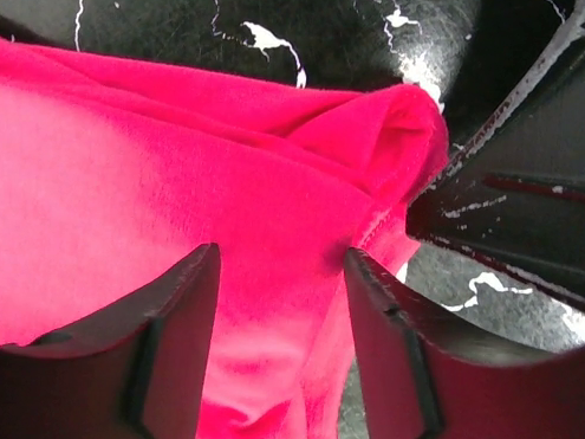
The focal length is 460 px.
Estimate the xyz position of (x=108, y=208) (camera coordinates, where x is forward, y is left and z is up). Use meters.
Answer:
(0.153, 0.062, 0.004)

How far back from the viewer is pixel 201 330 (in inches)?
4.77

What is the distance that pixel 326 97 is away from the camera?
0.503 feet

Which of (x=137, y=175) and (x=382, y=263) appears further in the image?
(x=382, y=263)

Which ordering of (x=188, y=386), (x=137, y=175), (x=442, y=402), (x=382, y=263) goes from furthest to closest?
(x=382, y=263) > (x=137, y=175) > (x=188, y=386) > (x=442, y=402)

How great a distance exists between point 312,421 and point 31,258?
0.434ft

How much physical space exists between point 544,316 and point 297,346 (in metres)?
0.100

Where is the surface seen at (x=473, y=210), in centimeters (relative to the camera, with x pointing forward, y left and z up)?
(13.0, -5.1, 0.3)

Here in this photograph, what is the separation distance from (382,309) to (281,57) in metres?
0.099

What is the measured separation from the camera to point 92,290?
16.7 centimetres

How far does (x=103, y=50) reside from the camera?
0.165 metres

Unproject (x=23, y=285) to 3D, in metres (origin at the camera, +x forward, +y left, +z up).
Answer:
(0.170, 0.100, -0.025)

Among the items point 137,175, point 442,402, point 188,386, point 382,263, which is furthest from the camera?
point 382,263

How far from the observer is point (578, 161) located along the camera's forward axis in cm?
10.4

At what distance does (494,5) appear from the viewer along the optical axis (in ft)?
0.476

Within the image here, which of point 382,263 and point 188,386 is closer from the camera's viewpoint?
point 188,386

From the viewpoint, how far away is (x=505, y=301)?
183 millimetres

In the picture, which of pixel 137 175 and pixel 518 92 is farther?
pixel 137 175

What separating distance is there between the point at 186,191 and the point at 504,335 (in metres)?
0.138

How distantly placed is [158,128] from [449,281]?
0.403 ft

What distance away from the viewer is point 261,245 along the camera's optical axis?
0.149 meters

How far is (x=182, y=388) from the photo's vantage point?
0.103m

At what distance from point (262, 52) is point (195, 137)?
4.3 cm
